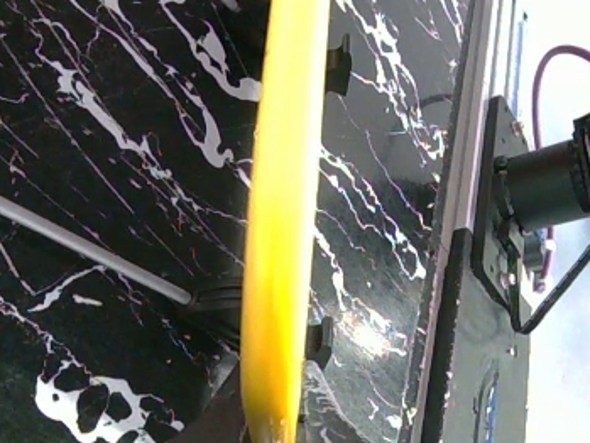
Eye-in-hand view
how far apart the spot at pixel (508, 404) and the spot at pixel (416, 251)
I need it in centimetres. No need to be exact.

My estimate is 15 cm.

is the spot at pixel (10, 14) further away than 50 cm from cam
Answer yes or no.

no

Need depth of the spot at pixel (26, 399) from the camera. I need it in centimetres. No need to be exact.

Roughly 19 cm from the viewpoint.

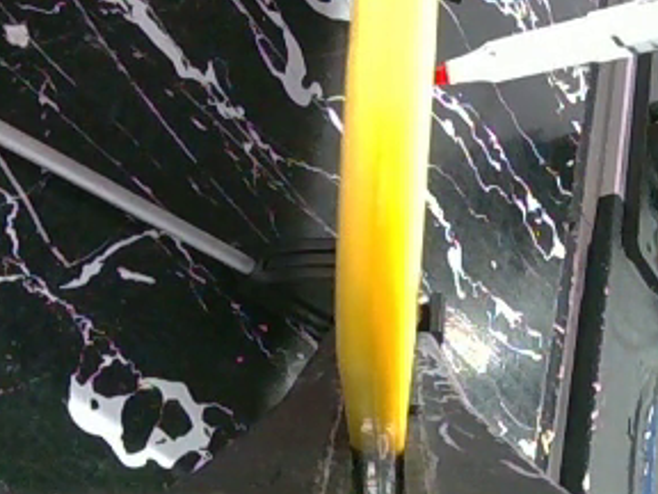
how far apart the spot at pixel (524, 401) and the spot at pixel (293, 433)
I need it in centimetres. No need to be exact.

My estimate is 28 cm.

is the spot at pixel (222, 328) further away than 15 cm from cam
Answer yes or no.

yes

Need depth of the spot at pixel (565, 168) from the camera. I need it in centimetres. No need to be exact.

Roughly 45 cm from the viewpoint.

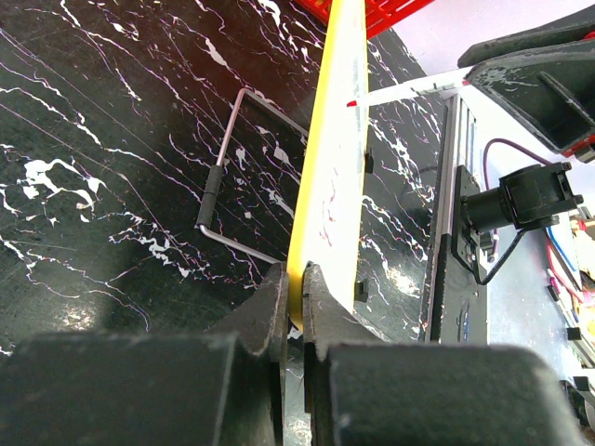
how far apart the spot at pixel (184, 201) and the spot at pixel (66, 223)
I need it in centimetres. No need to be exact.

My estimate is 8 cm.

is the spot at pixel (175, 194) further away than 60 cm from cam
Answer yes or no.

no

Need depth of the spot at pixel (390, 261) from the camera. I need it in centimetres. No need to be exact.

Roughly 43 cm from the viewpoint.

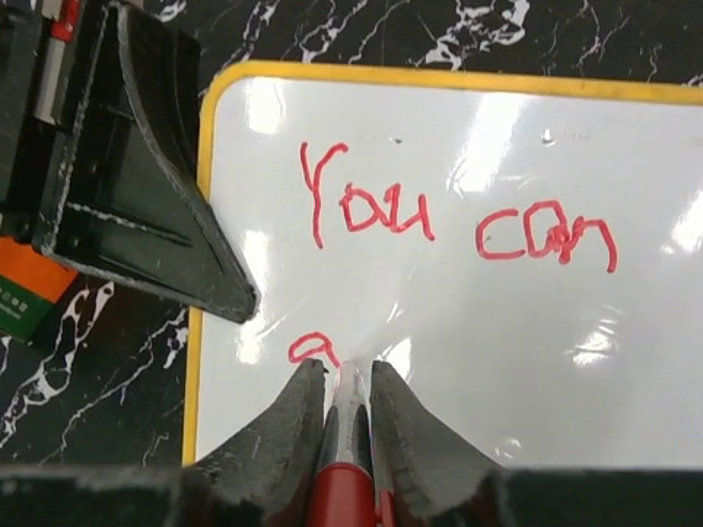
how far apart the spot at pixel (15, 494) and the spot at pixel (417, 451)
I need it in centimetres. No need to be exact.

My estimate is 6 cm.

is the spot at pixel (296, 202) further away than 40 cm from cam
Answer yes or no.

no

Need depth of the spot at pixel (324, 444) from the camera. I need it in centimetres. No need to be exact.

Roughly 10 cm from the viewpoint.

